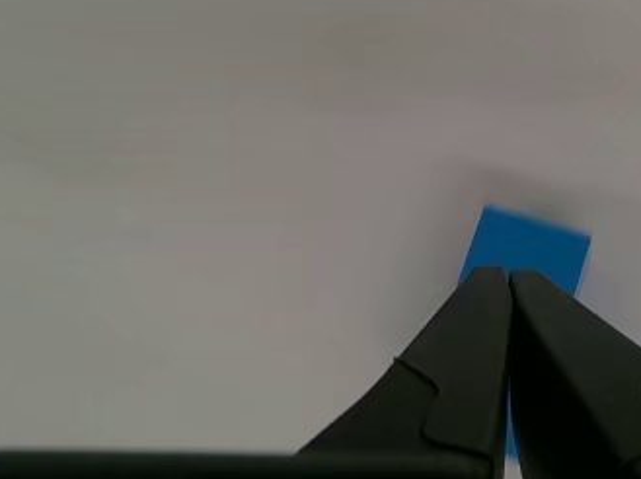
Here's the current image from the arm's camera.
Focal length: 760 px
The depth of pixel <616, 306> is 10.9 inches.
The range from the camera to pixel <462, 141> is 12.2 inches.
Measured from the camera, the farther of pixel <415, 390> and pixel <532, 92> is pixel <532, 92>.
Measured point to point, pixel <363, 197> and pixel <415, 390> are 9.8 inches apart.
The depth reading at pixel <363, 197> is 12.5 inches.
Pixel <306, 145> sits 13.0 inches from the camera.
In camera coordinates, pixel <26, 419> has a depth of 13.3 inches.
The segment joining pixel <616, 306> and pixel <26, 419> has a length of 9.5 inches.
